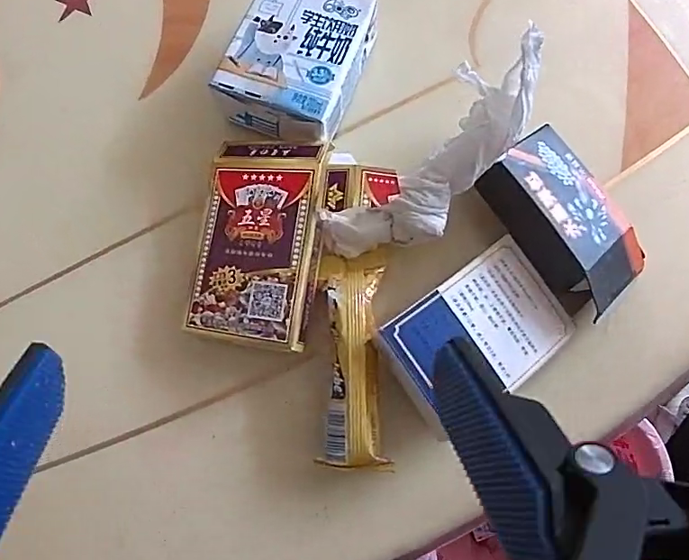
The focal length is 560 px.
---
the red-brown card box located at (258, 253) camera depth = 25.8 cm
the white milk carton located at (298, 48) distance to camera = 26.3 cm
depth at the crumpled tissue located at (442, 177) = 25.0 cm
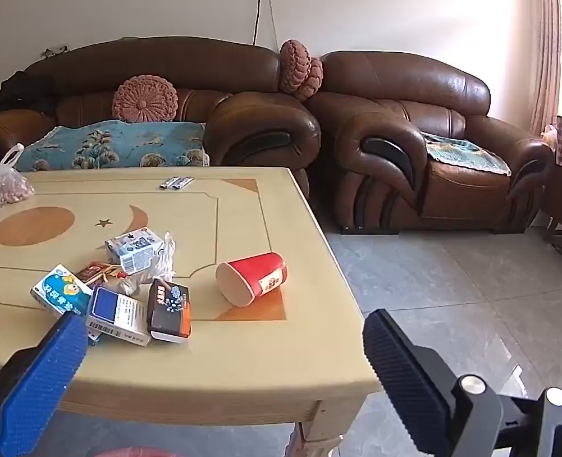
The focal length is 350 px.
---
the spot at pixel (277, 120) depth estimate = 136.1 cm
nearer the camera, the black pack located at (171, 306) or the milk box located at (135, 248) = The black pack
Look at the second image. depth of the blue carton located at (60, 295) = 37.2 cm
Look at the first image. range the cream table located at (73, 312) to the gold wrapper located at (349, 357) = 15.7 cm
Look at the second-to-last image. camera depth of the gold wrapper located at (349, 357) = 24.8 cm
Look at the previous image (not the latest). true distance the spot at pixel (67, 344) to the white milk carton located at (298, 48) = 20.4 cm
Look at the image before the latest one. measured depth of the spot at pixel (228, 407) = 27.4 cm
